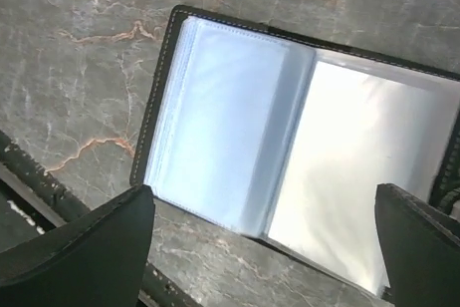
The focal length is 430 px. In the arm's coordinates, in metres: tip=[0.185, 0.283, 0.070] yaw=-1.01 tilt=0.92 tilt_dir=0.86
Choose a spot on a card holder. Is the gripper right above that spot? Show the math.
Card holder: pixel (295, 120)
Where the gripper would land: (308, 178)
Offset right in the image ≈ -0.006 m
Offset up in the image ≈ 0.026 m
Image right, in the arm's axes = (cos(yaw), sin(yaw)) = (cos(-1.01), sin(-1.01)) = (0.532, -0.847)
Image up, in the arm's axes = (-sin(yaw), cos(yaw)) = (0.847, 0.532)
Move = offset right × image right + offset up × image up = -0.006 × (0.532, -0.847) + 0.026 × (0.847, 0.532) = (0.019, 0.019) m
New position = tip + move = (0.185, 0.283) + (0.019, 0.019) = (0.204, 0.302) m
Distance to move = √(0.019² + 0.019²) = 0.027 m
Lined up (within 0.02 m)? 0.027 ≥ 0.02, so no
